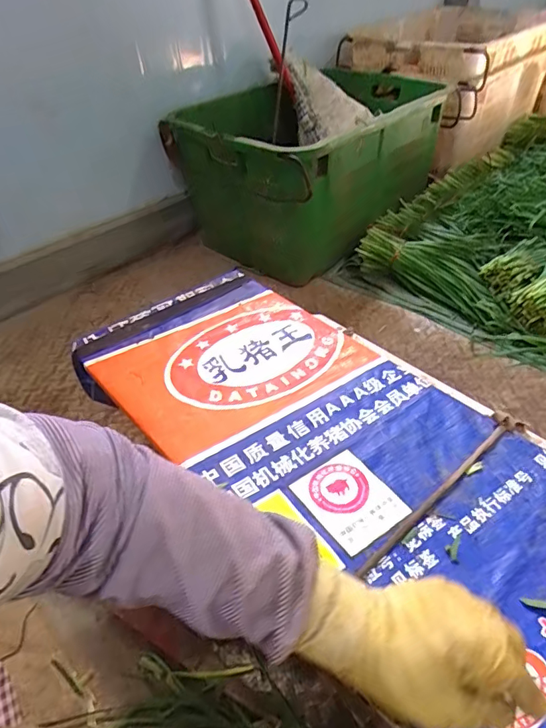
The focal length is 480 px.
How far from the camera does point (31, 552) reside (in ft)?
0.707

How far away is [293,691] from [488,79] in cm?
151.2

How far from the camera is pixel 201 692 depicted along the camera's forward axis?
1.838ft

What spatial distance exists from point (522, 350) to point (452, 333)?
0.142 metres

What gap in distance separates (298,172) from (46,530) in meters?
0.931

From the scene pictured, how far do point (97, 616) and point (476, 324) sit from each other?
2.945 ft

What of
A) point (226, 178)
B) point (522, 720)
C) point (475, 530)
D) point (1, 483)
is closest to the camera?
point (1, 483)

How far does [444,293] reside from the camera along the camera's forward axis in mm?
1106

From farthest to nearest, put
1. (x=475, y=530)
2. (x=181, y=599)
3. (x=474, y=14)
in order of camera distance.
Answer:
(x=474, y=14) > (x=475, y=530) > (x=181, y=599)

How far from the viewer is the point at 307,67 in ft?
4.203

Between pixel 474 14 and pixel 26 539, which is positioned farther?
pixel 474 14

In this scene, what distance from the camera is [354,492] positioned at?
504 millimetres

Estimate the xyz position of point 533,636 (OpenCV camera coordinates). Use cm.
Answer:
(21.1, 22.1, 39.3)

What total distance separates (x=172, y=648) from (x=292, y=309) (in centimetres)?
49.4

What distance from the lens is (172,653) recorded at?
0.593 m

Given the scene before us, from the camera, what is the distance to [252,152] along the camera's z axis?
1023mm

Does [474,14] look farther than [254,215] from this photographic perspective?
Yes

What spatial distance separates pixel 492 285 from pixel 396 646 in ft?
3.081

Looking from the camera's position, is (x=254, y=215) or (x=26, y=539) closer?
(x=26, y=539)

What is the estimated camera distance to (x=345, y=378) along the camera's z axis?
24.85 inches

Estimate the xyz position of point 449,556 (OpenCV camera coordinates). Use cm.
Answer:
(16.3, 17.8, 44.6)

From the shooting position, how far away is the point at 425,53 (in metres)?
1.305

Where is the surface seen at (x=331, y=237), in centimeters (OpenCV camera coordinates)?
(15.1, -32.6, 123.2)
